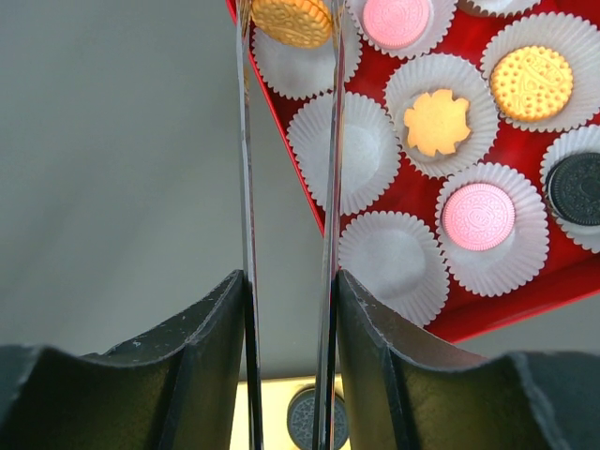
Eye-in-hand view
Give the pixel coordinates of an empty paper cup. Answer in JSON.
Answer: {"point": [292, 70]}
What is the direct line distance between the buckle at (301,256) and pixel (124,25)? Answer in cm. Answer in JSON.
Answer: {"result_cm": null}
